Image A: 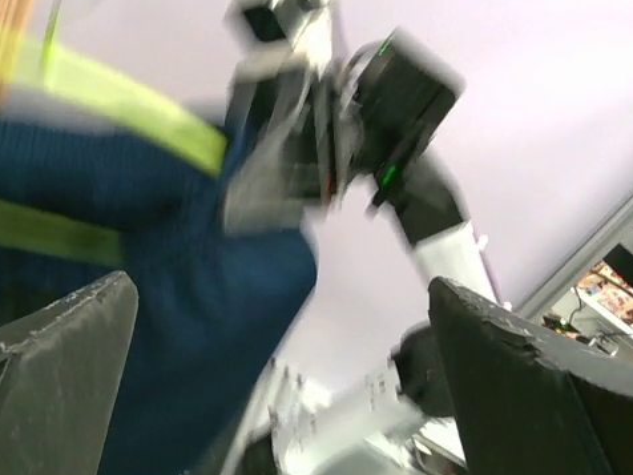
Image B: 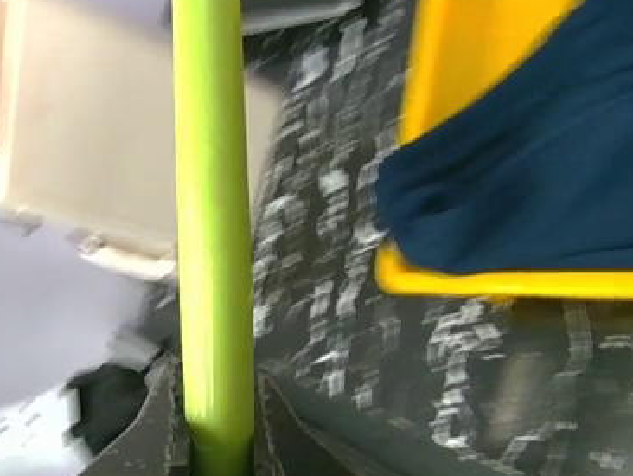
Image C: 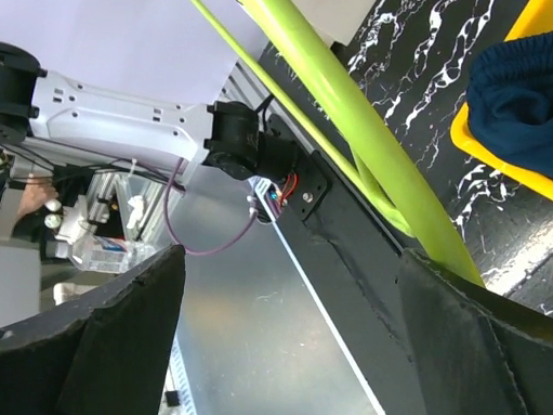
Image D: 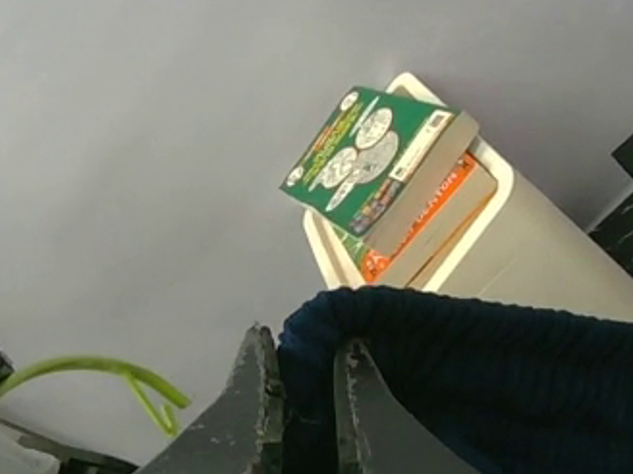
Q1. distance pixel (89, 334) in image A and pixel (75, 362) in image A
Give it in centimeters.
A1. 0.9 cm.

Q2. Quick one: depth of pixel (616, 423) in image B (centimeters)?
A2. 37.7 cm.

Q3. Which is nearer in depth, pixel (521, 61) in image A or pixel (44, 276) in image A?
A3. Pixel (44, 276) in image A.

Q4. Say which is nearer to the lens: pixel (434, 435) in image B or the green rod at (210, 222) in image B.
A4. The green rod at (210, 222) in image B.

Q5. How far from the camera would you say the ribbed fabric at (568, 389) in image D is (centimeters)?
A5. 15.8 cm.

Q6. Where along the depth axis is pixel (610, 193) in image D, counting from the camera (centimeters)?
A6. 86.1 cm.

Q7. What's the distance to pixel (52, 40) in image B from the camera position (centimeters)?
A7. 57.5 cm.

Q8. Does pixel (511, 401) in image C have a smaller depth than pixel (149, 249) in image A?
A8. Yes.

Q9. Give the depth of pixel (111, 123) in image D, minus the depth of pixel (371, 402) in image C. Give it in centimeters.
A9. 31.7 cm.

